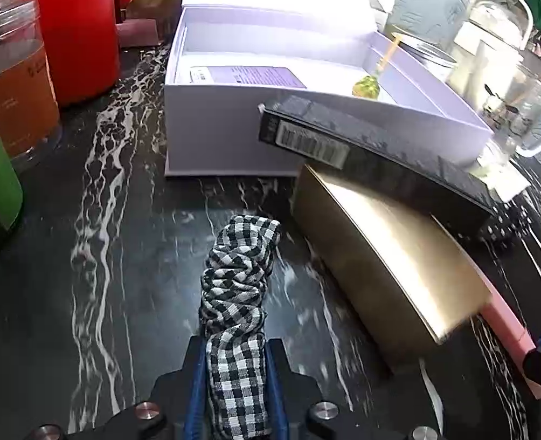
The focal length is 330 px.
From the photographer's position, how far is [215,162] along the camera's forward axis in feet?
0.611

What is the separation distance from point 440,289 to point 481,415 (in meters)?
0.076

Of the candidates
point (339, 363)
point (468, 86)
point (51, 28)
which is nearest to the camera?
point (339, 363)

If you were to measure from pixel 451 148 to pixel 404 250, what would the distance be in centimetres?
12.2

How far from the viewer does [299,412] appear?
0.246ft

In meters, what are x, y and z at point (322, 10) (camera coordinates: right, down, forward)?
(0.066, -0.242, 0.323)

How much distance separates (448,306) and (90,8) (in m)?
0.296

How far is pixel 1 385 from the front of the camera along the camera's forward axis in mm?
91

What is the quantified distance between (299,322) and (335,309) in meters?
0.019

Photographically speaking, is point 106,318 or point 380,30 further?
point 380,30

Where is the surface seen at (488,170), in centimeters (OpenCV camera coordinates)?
(16.3, -4.2, 20.6)

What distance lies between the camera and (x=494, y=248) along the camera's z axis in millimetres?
199

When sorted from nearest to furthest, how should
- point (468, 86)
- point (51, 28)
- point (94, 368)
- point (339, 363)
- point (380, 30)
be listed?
point (94, 368) < point (339, 363) < point (51, 28) < point (468, 86) < point (380, 30)

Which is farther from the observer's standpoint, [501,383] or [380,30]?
[380,30]

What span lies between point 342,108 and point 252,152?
0.057m

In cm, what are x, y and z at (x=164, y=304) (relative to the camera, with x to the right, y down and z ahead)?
(-4.6, 3.6, 13.3)

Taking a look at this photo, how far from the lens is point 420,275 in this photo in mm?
119

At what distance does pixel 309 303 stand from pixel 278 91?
0.105m

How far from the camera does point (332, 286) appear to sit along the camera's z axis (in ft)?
0.507

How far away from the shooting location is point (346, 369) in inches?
5.01

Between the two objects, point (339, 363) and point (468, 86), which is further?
point (468, 86)

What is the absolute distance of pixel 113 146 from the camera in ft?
0.665

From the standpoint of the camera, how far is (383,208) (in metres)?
0.141
